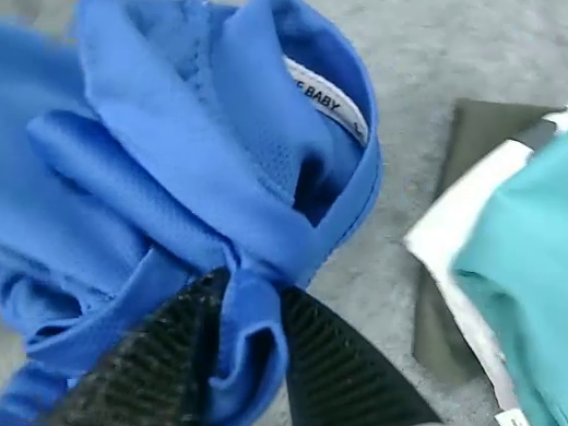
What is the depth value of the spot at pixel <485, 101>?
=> Somewhere near 27.9 centimeters.
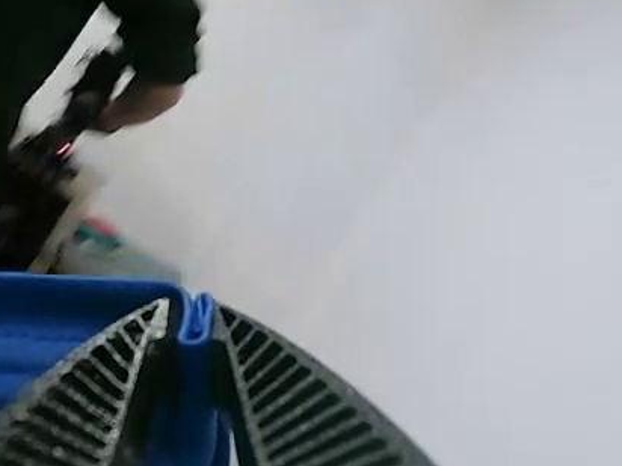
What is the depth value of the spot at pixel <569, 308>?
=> Somewhere near 96.6 centimeters.
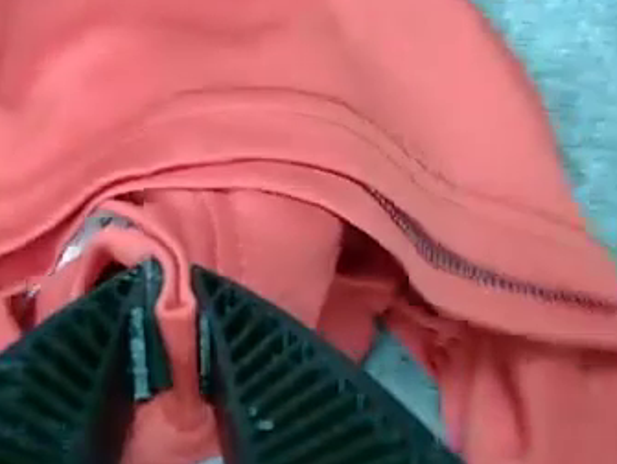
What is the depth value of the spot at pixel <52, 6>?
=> Somewhere near 19.4 centimeters.
